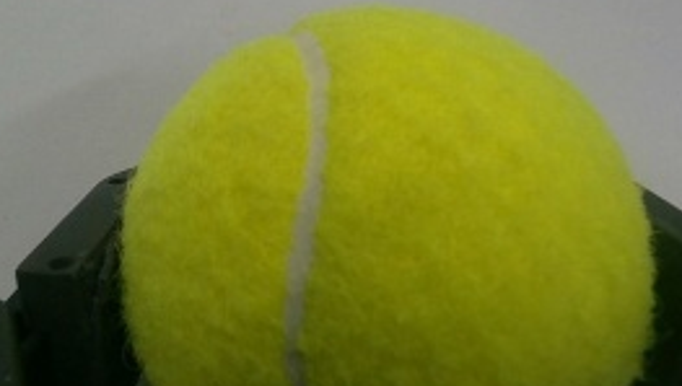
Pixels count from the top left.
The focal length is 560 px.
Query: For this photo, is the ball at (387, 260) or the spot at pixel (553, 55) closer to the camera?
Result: ball at (387, 260)
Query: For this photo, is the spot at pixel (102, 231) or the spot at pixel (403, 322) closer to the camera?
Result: spot at pixel (403, 322)
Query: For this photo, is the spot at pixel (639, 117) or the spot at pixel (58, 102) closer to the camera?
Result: spot at pixel (58, 102)
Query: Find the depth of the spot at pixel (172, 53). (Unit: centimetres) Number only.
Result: 12.0
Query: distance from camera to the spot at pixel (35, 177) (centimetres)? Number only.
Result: 10.4
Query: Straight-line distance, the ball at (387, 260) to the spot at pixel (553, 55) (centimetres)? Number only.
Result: 11.3
